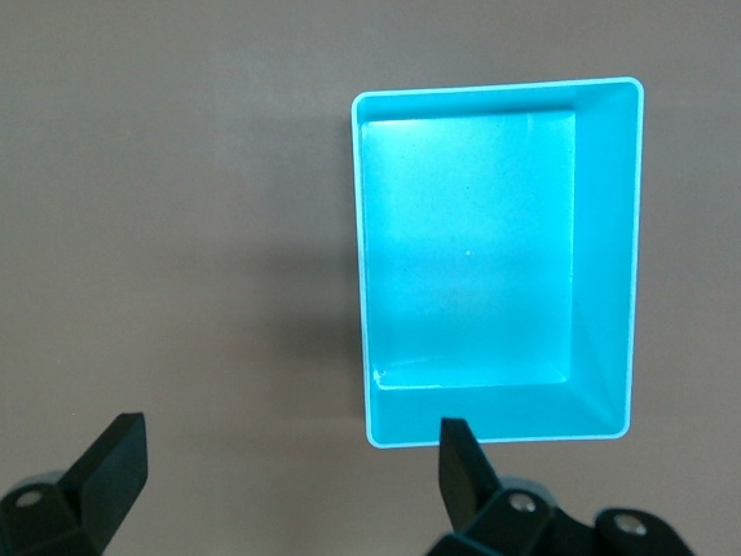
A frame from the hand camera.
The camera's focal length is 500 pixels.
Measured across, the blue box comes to 26 cm.
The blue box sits 52 cm from the camera.
